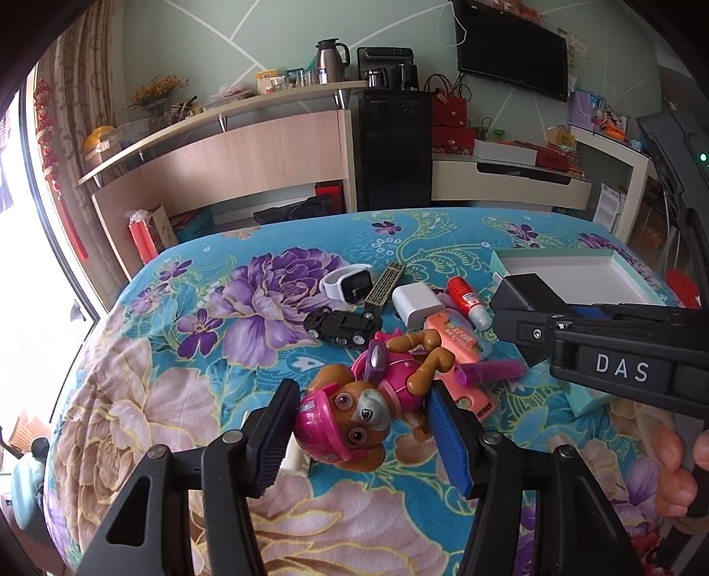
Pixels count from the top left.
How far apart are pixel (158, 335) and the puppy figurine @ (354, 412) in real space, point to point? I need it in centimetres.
About 29.0 centimetres.
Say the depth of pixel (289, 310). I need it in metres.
It's about 0.302 metres away.
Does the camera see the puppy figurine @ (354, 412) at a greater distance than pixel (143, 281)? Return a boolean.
False
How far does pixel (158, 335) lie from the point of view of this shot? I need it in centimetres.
Roughly 26.2 centimetres.
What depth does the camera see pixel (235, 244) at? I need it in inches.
16.9 inches from the camera.
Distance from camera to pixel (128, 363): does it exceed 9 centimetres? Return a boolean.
True
